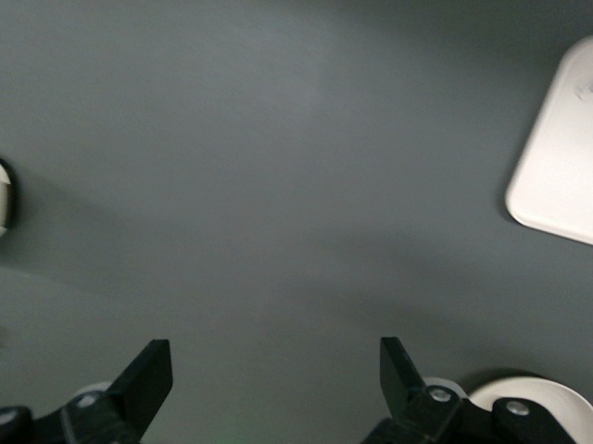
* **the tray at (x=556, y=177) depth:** 438 mm
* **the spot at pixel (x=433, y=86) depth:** 433 mm
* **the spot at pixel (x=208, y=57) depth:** 458 mm
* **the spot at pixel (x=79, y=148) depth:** 510 mm
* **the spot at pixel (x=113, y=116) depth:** 493 mm
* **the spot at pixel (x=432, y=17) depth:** 415 mm
